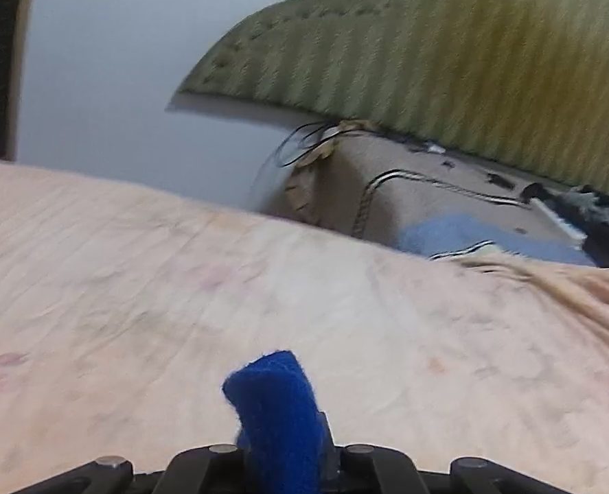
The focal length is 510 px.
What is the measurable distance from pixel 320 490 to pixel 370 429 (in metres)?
0.282

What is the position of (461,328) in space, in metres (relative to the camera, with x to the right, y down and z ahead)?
(0.165, 0.083, 0.519)

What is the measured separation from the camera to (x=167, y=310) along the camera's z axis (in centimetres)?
41.1

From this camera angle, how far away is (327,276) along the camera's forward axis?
53.4 centimetres

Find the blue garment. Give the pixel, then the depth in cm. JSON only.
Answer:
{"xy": [276, 435], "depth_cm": 9.2}

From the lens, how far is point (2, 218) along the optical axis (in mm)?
457

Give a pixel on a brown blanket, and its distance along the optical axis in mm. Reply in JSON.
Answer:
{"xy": [434, 202], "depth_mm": 984}

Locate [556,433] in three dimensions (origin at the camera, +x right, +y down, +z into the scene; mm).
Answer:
(229, 163, 402)

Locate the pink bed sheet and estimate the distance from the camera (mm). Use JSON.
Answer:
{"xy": [22, 284], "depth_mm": 381}

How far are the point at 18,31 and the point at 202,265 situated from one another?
0.784 metres

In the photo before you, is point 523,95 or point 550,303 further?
point 523,95

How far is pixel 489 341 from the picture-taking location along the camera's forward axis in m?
0.513

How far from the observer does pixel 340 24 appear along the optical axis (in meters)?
1.227

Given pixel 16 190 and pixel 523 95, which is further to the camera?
pixel 523 95

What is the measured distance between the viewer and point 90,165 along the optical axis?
128.4cm

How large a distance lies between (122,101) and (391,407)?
111.6 centimetres

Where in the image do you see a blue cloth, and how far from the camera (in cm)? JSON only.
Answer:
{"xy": [475, 236], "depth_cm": 87.8}

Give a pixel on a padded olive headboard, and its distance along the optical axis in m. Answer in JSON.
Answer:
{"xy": [468, 57], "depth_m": 1.335}

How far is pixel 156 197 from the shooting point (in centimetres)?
58.7

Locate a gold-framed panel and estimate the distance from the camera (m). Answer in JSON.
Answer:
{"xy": [8, 3], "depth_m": 0.827}

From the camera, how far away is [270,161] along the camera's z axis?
54.40 inches

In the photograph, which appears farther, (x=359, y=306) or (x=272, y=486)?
(x=359, y=306)
